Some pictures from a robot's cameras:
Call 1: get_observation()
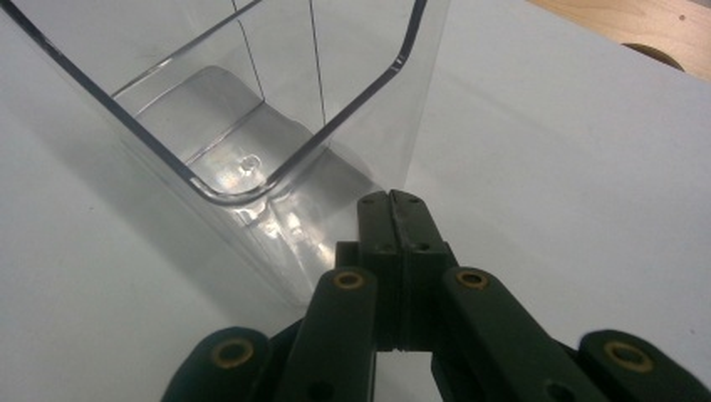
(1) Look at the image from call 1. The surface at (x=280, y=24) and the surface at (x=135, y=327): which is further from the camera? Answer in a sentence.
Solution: The surface at (x=280, y=24) sits farther back.
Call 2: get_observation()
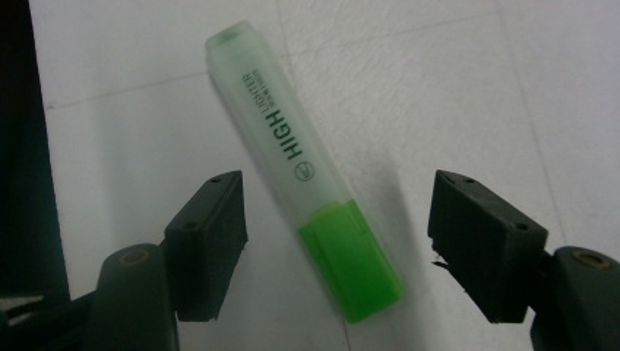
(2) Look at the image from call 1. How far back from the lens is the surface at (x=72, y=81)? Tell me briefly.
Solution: Depth: 0.184 m.
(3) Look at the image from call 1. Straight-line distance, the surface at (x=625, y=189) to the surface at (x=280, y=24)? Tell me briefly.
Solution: Approximately 0.193 m.
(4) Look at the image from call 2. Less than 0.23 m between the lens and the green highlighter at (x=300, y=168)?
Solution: yes
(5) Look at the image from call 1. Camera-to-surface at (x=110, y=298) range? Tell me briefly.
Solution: Around 0.135 m.
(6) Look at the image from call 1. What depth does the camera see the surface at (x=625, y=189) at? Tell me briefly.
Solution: Estimated at 0.156 m.
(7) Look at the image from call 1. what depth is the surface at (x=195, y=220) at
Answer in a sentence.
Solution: It's 0.149 m away.
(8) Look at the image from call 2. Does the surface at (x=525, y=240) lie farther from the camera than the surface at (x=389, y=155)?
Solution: no
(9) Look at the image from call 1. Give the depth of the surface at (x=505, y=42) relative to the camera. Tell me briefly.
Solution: Roughly 0.199 m.
